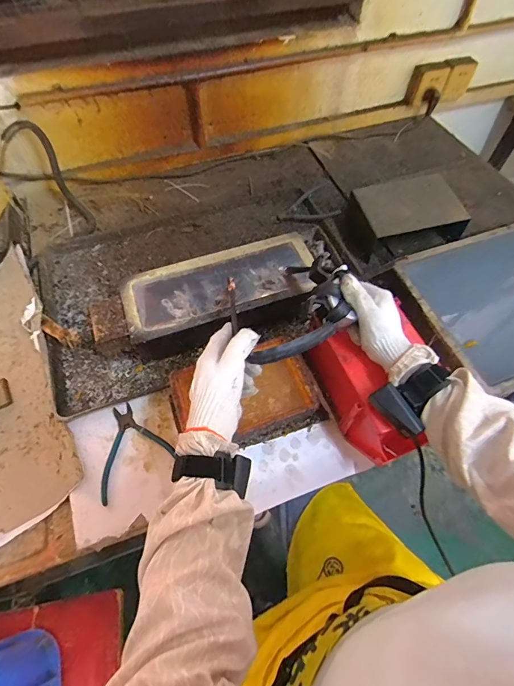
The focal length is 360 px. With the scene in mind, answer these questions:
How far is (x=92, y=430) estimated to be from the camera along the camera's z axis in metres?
0.593

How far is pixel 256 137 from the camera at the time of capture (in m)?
0.993

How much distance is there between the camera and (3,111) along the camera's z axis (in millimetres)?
760

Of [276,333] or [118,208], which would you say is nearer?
[276,333]

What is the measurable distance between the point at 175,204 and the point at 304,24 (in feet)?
1.670

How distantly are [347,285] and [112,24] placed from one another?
0.707m

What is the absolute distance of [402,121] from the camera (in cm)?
112.2

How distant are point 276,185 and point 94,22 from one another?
48.9 cm

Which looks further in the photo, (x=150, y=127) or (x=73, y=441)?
(x=150, y=127)

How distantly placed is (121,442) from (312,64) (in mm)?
989

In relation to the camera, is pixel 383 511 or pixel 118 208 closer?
pixel 118 208

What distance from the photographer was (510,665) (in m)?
0.187

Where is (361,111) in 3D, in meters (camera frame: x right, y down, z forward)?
(0.317, -0.701, 1.088)

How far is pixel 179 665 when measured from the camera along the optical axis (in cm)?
25.3

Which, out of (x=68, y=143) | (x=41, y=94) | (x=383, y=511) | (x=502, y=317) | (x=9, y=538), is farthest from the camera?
(x=383, y=511)

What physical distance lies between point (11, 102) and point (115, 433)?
72.0 cm

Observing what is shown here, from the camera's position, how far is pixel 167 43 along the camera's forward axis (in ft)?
2.549

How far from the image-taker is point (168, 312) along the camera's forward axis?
0.607 metres

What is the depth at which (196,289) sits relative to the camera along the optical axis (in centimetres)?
63.1

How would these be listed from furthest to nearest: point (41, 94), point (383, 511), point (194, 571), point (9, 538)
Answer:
1. point (383, 511)
2. point (41, 94)
3. point (9, 538)
4. point (194, 571)

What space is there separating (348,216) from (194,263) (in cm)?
39.5

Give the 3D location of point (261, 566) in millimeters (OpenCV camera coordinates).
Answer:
(17, 760, 1253)

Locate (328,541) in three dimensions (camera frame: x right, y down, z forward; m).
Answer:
(0.109, 0.304, 0.562)
